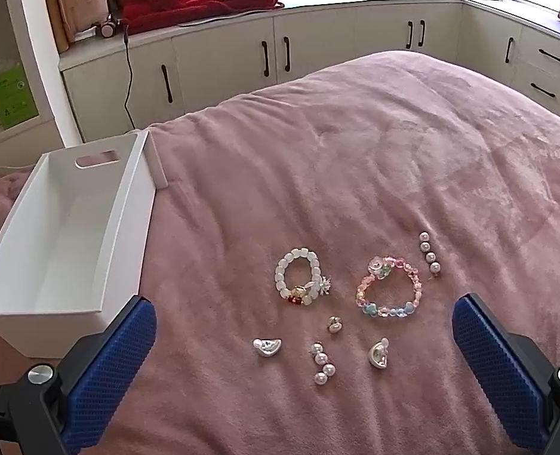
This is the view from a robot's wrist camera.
The pearl bar near (430, 255) lies at a distance from the pink blanket near (417, 154) of about 0.200 meters.
The camera sees the pink blanket near (417, 154) at a depth of 0.532 meters.
Comparing how far the empty white bin near (70, 243) and the pearl bar near (430, 255) are from the camera, the nearer is the pearl bar.
As far as I can tell, the small stud near (334, 324) is 0.356 meters from the camera.
Seen from the camera, of the point at (438, 6) and the point at (434, 291) the further one is the point at (438, 6).
The camera sees the point at (302, 211) at a depth of 0.472 meters.
The point at (402, 48) has a depth from the camera of 1.403 meters.
Between the point at (329, 180) and the point at (340, 91), the one that lies farther from the camera is the point at (340, 91).
